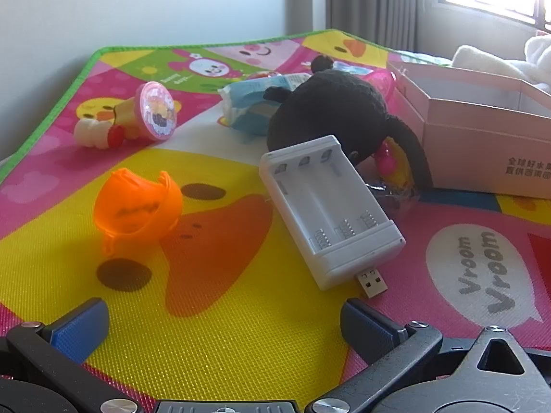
How far do you reckon the white battery charger at pixel (342,231) is from the toy at pixel (136,210)? (in centimetres) A rough figure will do. ~10 centimetres.
More than 9 centimetres wide: is that true of the toy at pixel (136,210)? No.
Depth of the toy at pixel (136,210) from the viewer? (in centimetres) A rough figure will do. ~18 centimetres.
Need depth of the white battery charger at pixel (342,231) from the camera. (in centimetres) A rough figure will do. ~16 centimetres.
